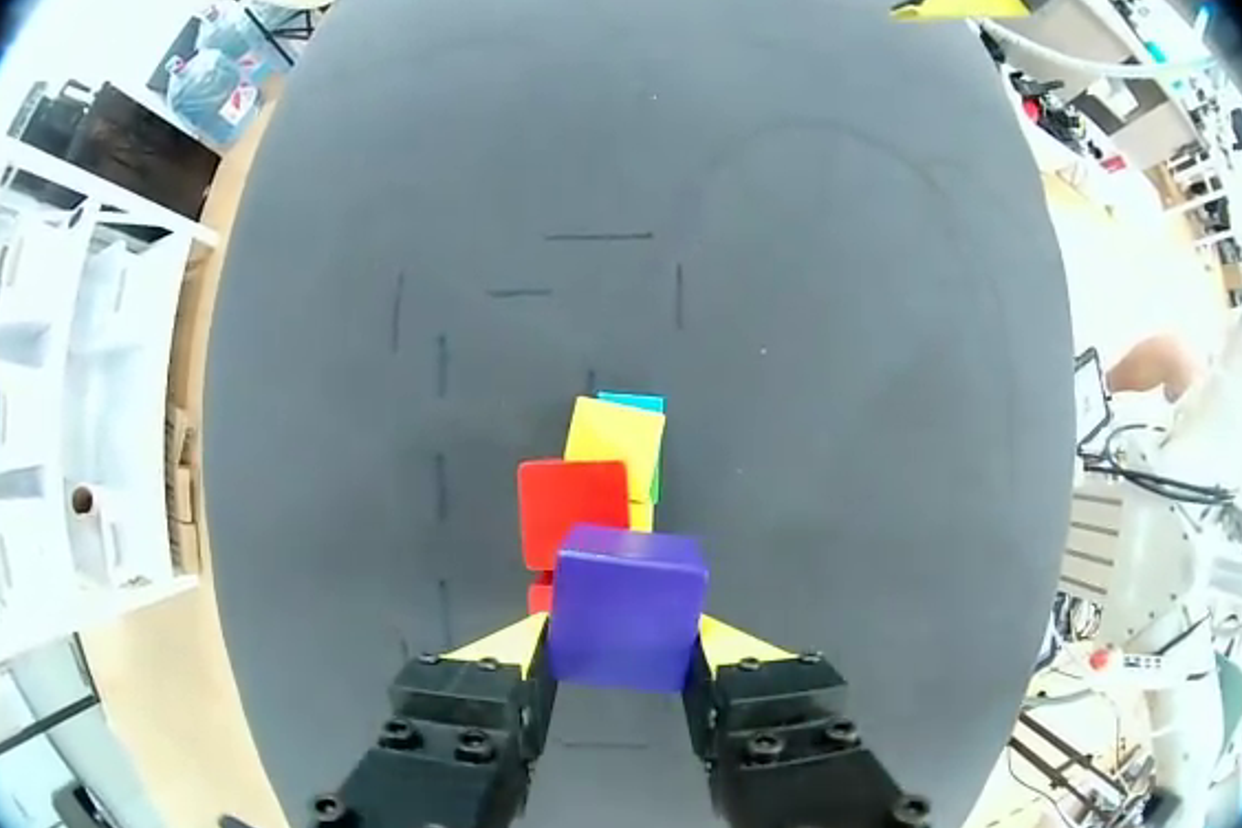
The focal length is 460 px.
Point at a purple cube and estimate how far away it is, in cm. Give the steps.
Position in the image: (628, 606)
Endpoints: (550, 600), (699, 618)
Apparent span = √((699 − 550)² + (618 − 600)²) = 150 px
Actual span ≈ 3.1 cm
Depth = focal length × actual span ÷ apparent span = 460 × 3.1 ÷ 150 = 9.5 cm
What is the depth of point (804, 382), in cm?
24.0
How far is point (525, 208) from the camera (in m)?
0.241
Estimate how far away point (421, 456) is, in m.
0.245
